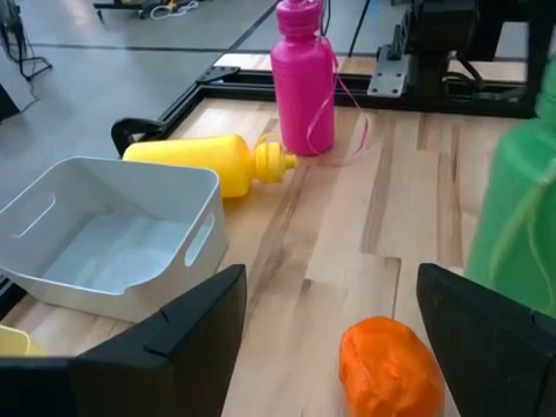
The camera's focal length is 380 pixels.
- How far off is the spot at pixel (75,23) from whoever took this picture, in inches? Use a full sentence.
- Measured from the camera, the spot at pixel (75,23) is 160.8 in away.
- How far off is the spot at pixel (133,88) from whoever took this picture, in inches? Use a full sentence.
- Measured from the camera, the spot at pixel (133,88) is 112.4 in away.
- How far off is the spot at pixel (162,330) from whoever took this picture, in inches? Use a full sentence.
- Measured from the camera, the spot at pixel (162,330) is 2.6 in away.
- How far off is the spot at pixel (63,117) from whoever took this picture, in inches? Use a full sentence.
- Measured from the camera, the spot at pixel (63,117) is 104.2 in away.
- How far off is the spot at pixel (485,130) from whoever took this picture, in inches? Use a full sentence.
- Measured from the camera, the spot at pixel (485,130) is 19.3 in away.
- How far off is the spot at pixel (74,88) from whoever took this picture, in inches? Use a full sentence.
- Measured from the camera, the spot at pixel (74,88) is 117.0 in away.
